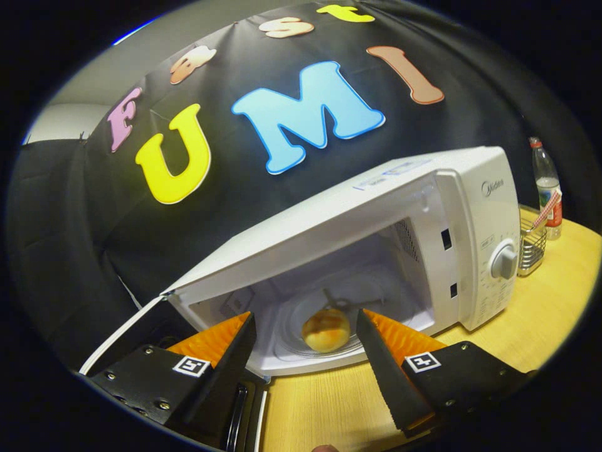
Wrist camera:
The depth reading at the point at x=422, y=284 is 191 millimetres.
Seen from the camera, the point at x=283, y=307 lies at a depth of 397 millimetres.
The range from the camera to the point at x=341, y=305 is 328 millimetres.
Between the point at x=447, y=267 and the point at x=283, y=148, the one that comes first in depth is the point at x=447, y=267.
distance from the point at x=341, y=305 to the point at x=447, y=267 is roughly 217 millimetres
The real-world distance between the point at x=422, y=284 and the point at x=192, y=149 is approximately 645 millimetres.
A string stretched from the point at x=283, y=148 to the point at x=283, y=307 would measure 433 millimetres.
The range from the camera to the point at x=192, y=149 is 506 millimetres.
